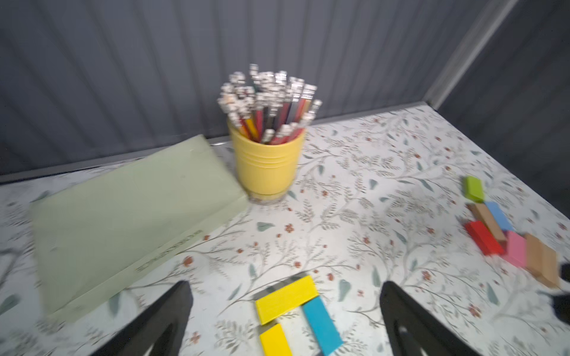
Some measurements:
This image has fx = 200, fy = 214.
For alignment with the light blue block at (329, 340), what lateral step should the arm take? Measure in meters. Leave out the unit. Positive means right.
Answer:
+0.059
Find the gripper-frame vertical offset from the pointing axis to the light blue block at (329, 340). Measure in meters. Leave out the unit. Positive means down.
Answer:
+0.211
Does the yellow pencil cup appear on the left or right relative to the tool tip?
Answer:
left
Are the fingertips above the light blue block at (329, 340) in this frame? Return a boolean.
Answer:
True
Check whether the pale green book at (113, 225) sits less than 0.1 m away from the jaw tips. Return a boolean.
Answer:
False
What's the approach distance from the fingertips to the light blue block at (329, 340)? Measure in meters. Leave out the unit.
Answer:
0.081
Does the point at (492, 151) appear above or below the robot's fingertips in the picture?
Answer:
Above
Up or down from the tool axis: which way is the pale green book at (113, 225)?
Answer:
down
